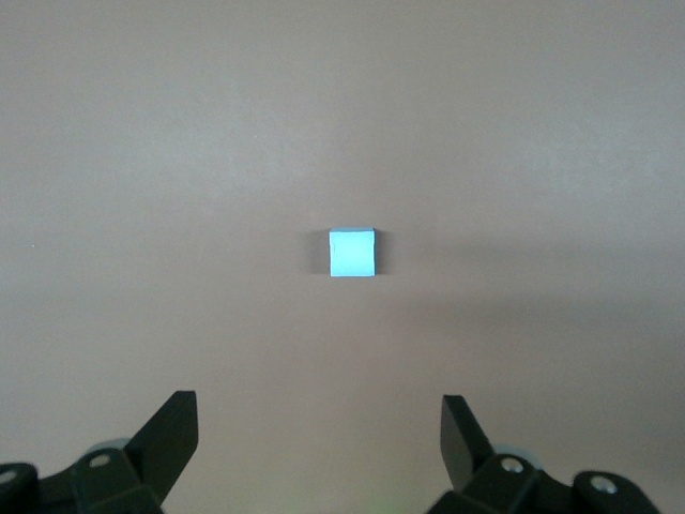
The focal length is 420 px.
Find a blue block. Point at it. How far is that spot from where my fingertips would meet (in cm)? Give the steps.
Where the fingertips would meet: pixel (319, 418), depth: about 16.4 cm
Blue block: pixel (353, 259), depth: about 56.1 cm
Forward = object depth - fingertip depth = 56.1 - 16.4 = 39.7 cm
Right of the fingertips: about 2.1 cm
Down from the fingertips: about -6.5 cm
Total distance = sqrt(forward^2 + right^2 + down^2) = sqrt(39.7^2 + 2.1^2 + (-6.5)^2) = 40.3 cm
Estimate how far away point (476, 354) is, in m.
0.626
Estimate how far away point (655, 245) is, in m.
0.595
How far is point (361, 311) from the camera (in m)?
0.624
